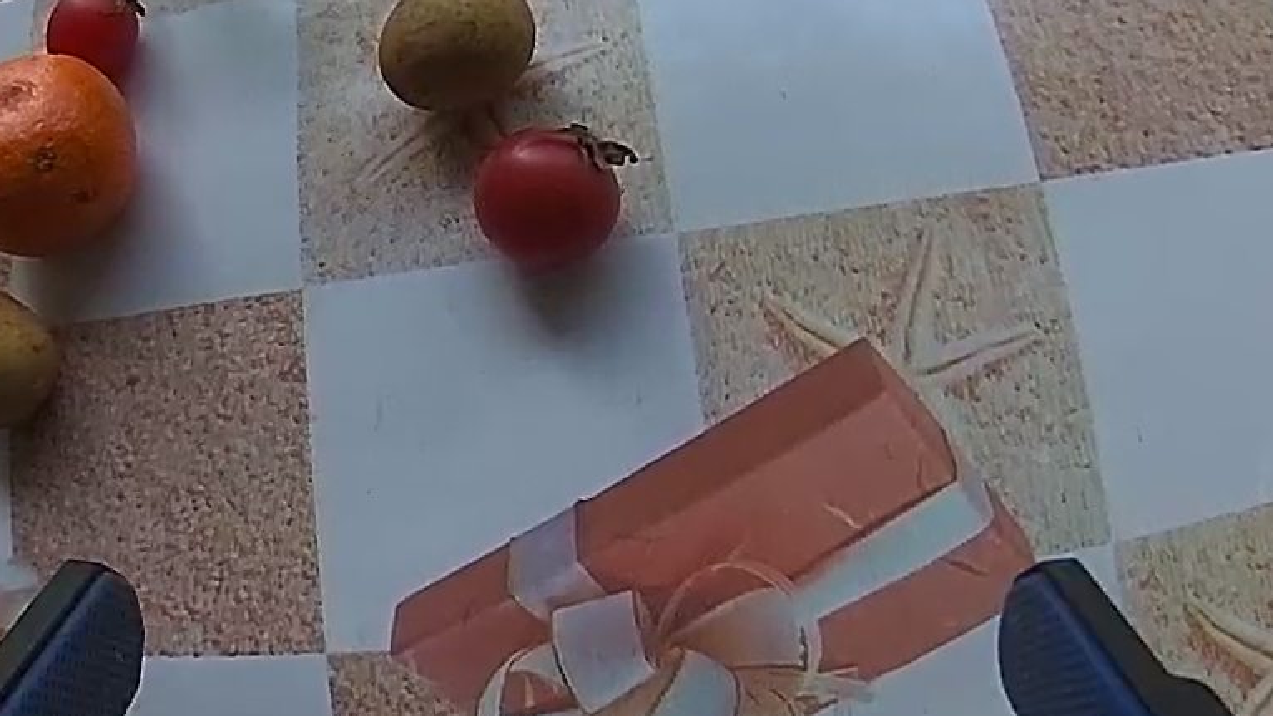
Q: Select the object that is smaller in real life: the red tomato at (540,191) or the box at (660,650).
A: red tomato
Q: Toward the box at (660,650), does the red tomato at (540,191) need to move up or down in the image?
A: down
